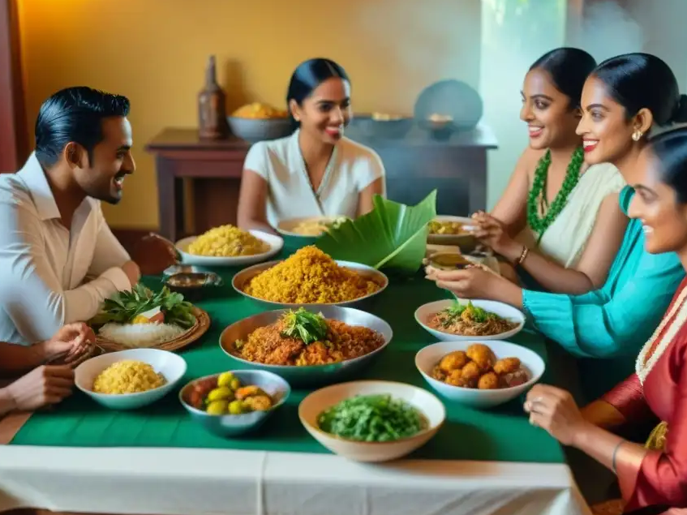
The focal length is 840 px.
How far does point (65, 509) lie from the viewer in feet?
4.81

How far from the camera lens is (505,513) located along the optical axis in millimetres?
1404

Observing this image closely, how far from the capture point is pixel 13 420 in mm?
1597

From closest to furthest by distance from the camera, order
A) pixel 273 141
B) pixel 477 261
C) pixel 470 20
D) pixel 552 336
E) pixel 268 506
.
pixel 268 506 → pixel 552 336 → pixel 477 261 → pixel 273 141 → pixel 470 20

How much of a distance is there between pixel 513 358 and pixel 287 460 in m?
0.53

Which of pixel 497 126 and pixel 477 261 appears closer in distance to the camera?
pixel 477 261

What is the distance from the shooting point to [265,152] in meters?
3.56

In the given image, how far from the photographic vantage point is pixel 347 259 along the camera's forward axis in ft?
8.43

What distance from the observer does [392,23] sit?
4701 mm

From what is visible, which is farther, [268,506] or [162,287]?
[162,287]

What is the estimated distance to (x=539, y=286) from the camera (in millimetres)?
2803

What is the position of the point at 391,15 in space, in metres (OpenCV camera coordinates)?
(0.27, -1.36, 4.69)

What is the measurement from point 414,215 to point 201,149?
6.60 ft

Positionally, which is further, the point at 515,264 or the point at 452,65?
the point at 452,65

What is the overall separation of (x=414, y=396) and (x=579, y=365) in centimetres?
103

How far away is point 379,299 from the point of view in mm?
2348

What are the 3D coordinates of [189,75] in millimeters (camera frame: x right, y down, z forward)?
(-883, -1045, 4804)

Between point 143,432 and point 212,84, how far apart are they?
3251mm

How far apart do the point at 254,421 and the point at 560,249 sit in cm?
149

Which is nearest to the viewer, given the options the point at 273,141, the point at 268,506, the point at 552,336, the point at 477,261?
the point at 268,506

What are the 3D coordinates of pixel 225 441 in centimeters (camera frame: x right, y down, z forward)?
(-21, 33, 152)

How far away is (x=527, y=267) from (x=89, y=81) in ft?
10.5

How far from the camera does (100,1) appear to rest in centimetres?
470
